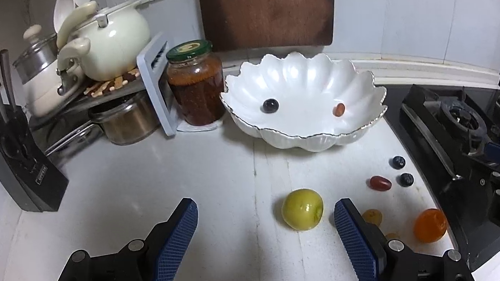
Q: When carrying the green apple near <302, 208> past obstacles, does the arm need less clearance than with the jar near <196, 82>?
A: Yes.
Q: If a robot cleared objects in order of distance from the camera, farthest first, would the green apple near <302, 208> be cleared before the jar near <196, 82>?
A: No.
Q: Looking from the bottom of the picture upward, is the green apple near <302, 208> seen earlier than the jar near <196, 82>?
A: Yes.
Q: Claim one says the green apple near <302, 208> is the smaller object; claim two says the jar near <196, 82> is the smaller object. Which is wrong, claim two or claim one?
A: Claim two.
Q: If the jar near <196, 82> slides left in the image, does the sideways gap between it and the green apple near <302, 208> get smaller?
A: No.
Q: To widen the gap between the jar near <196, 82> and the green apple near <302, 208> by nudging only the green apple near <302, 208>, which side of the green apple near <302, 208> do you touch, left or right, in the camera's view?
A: Left.
